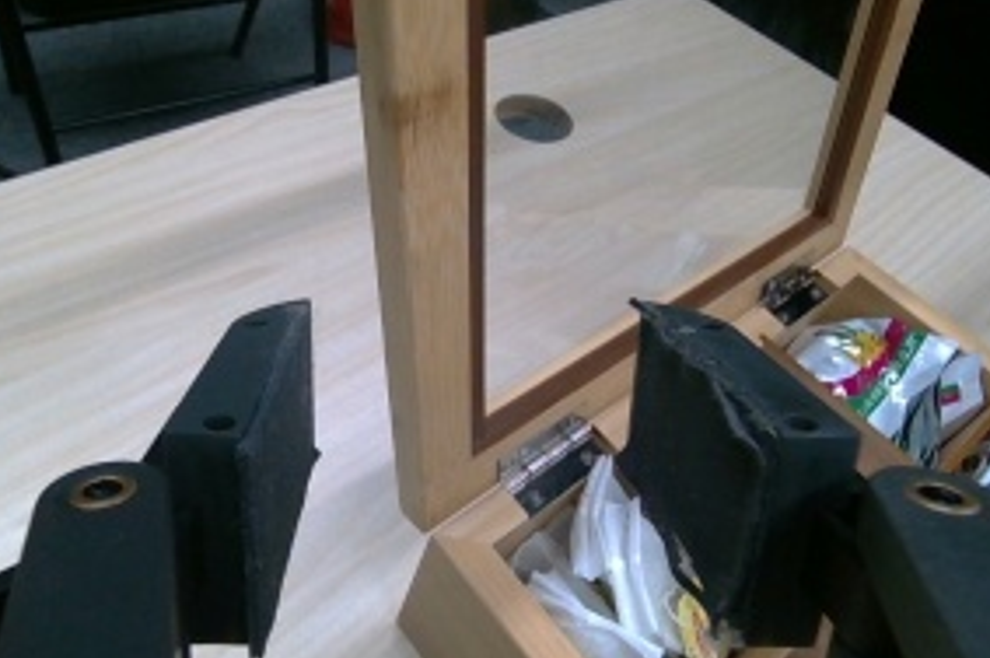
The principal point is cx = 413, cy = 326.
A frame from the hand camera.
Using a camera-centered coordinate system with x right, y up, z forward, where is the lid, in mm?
(56, 49, 204)
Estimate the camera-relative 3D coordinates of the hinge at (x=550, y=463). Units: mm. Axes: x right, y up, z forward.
(42, -42, 231)
